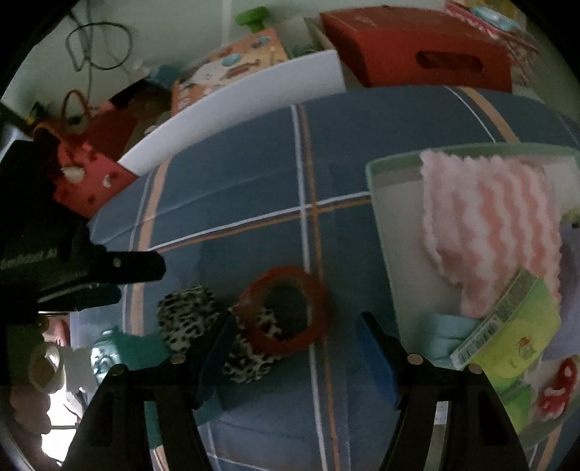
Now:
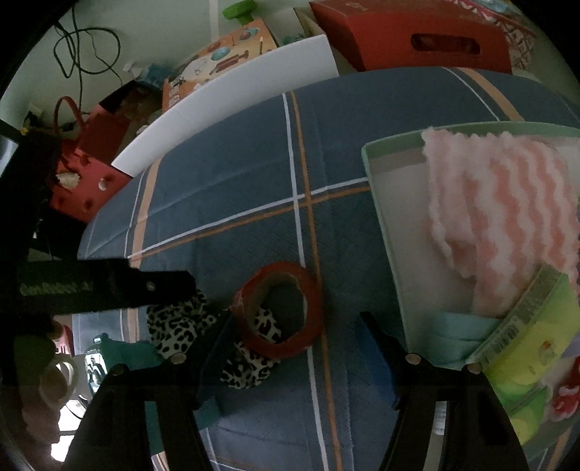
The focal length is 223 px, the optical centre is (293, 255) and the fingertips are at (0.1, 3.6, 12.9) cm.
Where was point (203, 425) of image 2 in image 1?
[205, 420]
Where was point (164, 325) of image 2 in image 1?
[173, 318]
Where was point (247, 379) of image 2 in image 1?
[247, 373]
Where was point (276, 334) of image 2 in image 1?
[277, 332]
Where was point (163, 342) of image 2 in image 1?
[171, 334]
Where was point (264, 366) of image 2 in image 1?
[264, 362]
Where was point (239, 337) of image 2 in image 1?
[243, 334]
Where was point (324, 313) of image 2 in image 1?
[327, 314]
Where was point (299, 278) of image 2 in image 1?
[303, 281]
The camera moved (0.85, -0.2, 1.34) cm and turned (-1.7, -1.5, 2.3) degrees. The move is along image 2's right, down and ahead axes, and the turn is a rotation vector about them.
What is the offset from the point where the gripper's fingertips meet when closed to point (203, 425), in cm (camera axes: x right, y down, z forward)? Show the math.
Same point in image 1: (205, 420)
Lens distortion: too large to triangulate
Depth ~ 12.0 cm
Right of the camera ~ -6.6 cm
Down from the camera ~ 12.7 cm
From the fingertips = (right, down, depth) - fingertips = (-6.6, 12.7, 12.0) - (0.1, 3.6, 12.9) = (-6.7, 9.1, -0.9) cm
Would closing now pinch that exact spot? no
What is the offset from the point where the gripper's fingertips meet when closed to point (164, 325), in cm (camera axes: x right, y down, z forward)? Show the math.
Same point in image 1: (173, 318)
Lens distortion: too large to triangulate
Depth ~ 12.3 cm
Right of the camera ~ -8.4 cm
Down from the camera ~ 4.5 cm
From the fingertips = (right, down, depth) - fingertips = (-8.4, 4.5, 12.3) - (0.1, 3.6, 12.9) = (-8.5, 0.9, -0.6) cm
Would closing now pinch that exact spot? no
